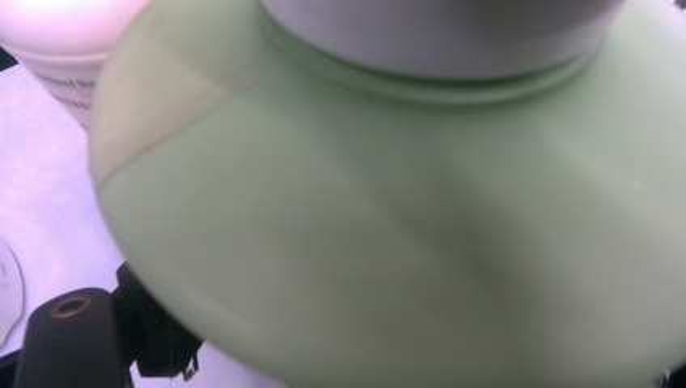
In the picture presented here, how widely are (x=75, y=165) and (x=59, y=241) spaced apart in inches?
2.49

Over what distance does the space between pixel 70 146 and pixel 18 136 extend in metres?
0.045

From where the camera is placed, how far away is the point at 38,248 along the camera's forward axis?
0.230 metres

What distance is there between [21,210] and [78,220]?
0.043 meters

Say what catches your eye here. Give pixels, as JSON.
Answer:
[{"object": "green bottle", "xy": [389, 243]}]

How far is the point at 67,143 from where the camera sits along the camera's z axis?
27.5 cm

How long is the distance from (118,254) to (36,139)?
13.5cm

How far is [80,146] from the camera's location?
273 mm

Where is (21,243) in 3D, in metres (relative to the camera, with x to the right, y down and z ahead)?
(-0.213, 0.033, 0.232)

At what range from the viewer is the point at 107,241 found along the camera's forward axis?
23.3 cm

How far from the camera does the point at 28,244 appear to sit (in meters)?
0.231

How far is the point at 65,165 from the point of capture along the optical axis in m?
0.264

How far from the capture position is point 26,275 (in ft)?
0.724

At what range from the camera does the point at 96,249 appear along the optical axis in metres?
0.230

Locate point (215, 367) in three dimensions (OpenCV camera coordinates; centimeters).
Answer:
(-7.1, 9.8, 19.5)
